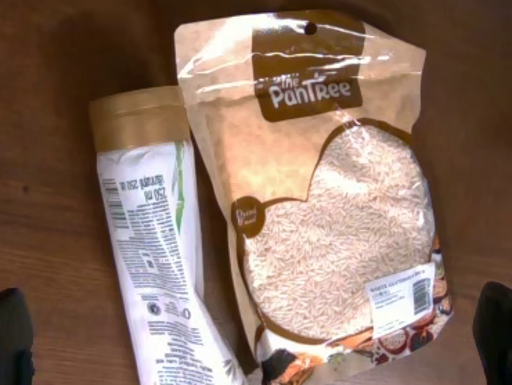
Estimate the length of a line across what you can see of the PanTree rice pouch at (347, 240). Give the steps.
True size: about 22.4 cm
Opposite edges: (287, 13), (380, 364)
Size in pixels = sqrt((380 - 287)^2 + (364 - 13)^2) = 363 px
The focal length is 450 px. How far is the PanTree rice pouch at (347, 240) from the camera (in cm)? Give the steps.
Distance = focal length * true size / size in pixels = 450 * 22.4 / 363 = 27.8 cm
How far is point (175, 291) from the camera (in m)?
0.22
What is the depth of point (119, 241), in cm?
22.2
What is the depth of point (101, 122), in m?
0.21
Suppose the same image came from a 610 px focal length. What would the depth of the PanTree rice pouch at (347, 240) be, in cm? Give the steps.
Distance = focal length * true size / size in pixels = 610 * 22.4 / 363 = 37.6 cm
